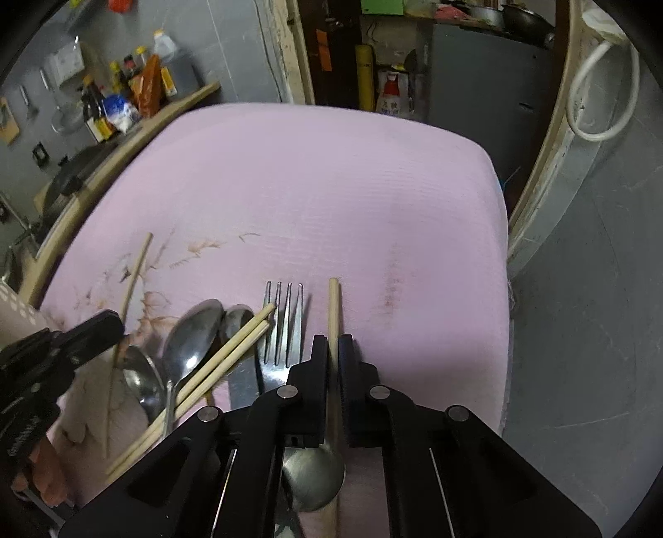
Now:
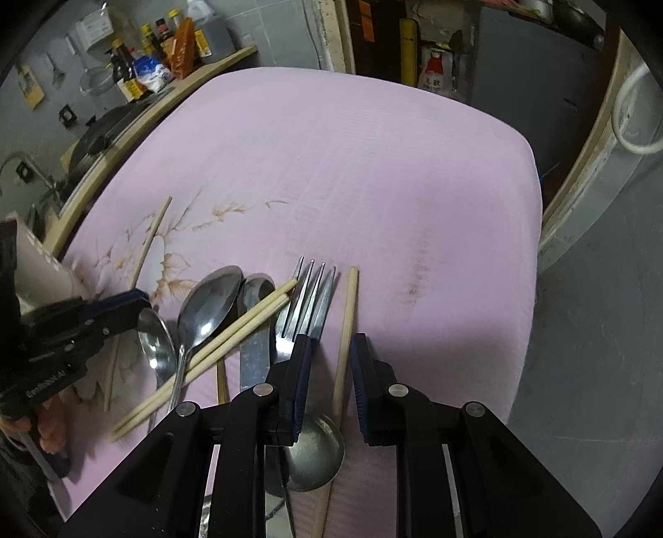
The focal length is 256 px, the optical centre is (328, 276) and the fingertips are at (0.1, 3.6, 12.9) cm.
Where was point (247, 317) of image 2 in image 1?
[230, 345]
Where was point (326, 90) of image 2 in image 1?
[287, 123]
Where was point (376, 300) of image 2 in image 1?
[354, 316]
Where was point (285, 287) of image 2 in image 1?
[264, 314]
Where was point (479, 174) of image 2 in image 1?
[440, 190]
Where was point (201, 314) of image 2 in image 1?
[185, 348]
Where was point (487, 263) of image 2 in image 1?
[457, 274]
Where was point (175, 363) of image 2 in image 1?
[163, 399]
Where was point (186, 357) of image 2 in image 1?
[174, 391]
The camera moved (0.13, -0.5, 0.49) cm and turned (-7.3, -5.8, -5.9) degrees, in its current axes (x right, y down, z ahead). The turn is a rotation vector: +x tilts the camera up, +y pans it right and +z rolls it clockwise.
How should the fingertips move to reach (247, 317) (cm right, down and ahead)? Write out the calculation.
Match in image 1: (230, 345)
Lens distortion: too large to triangulate
Depth ≈ 12.5 cm
Right of the camera ≈ -4.2 cm
Down from the camera ≈ 2.1 cm
Offset = (right, down, depth) − fingertips = (-4.2, 2.1, 12.5) − (0.1, 3.6, 12.9) = (-4.3, -1.5, -0.4) cm
Between the fingers? maybe
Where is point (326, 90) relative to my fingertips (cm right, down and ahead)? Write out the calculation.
Match in image 1: (287, 123)
Lens distortion: too large to triangulate
Depth ≈ 21.7 cm
Right of the camera ≈ -0.3 cm
Down from the camera ≈ -19.6 cm
Offset = (right, down, depth) − fingertips = (-0.3, -19.6, 21.7) − (0.1, 3.6, 12.9) = (-0.4, -23.2, 8.8) cm
Between the fingers? no
